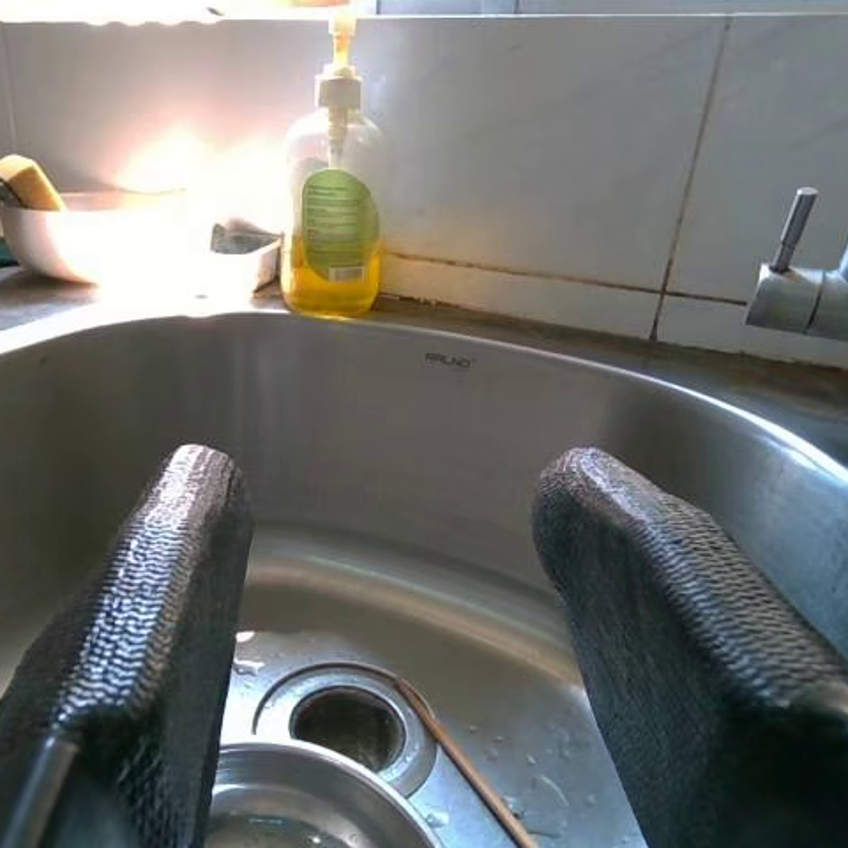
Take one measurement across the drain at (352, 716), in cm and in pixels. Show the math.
True size ≈ 10.4 cm
Endpoints: (276, 685), (436, 751)
Apparent size = √((436 - 276)² + (751 - 685)²) = 173 px
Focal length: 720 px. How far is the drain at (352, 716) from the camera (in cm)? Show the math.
Distance from the camera = focal length · true size / apparent size = 720 · 10.4 / 173 = 43.3 cm
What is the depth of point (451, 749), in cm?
41.1
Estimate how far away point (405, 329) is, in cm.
47.4
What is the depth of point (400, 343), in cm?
47.5
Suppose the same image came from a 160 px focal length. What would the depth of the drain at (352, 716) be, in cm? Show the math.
Distance from the camera = focal length · true size / apparent size = 160 · 10.4 / 173 = 9.6 cm
